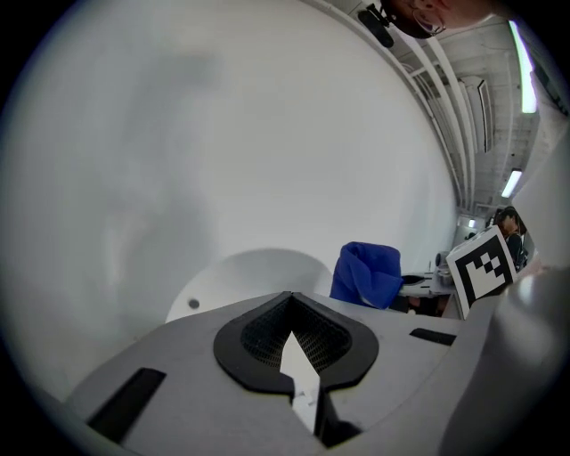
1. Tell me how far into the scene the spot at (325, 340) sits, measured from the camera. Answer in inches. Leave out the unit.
2.6
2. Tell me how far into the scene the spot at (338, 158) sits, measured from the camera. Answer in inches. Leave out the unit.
14.7
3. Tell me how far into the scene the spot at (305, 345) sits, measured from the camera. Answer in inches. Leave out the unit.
3.3
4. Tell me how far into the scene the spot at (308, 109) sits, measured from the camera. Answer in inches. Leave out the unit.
13.3
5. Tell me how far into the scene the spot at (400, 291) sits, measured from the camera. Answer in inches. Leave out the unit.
4.7
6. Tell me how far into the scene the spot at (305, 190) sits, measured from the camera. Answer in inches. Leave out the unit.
13.8
